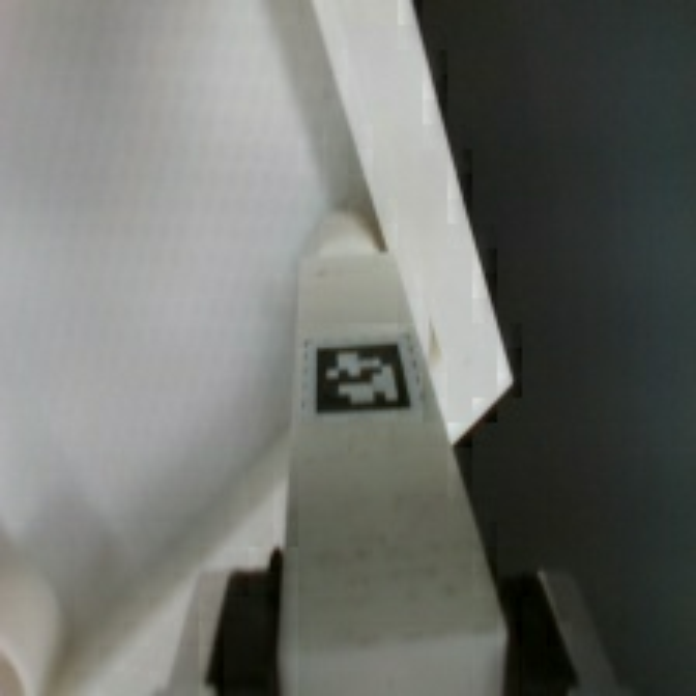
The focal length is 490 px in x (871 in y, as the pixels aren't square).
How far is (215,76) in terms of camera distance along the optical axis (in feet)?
0.593

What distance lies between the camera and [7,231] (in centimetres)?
18.6

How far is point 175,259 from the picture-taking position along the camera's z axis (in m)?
0.193

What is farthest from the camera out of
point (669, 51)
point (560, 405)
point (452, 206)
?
point (560, 405)

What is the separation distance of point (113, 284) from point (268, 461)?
7.3 cm

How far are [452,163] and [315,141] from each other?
0.053 metres

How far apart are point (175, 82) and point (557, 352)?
0.168 metres

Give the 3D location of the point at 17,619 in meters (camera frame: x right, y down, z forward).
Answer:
(-0.137, 0.063, 0.199)

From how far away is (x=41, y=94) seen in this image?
178 millimetres

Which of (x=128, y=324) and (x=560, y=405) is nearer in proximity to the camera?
(x=128, y=324)

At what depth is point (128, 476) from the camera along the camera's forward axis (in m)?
0.211

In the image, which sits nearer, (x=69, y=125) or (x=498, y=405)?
(x=69, y=125)

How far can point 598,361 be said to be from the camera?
8.54 inches

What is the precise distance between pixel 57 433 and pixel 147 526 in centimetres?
4.2

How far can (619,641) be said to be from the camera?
24.9 cm

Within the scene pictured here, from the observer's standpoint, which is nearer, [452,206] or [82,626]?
[452,206]

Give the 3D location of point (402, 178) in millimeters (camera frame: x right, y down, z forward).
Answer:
(17, -31, 167)

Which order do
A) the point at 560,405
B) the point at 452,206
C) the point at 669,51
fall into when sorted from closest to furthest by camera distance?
the point at 452,206, the point at 669,51, the point at 560,405

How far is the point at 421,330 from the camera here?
17.9cm

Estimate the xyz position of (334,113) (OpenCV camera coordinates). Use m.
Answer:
(-0.007, -0.049, 0.186)

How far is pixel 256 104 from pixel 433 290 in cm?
7.7

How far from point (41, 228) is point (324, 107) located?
0.110 meters

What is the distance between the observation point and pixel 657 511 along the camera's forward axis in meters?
0.235
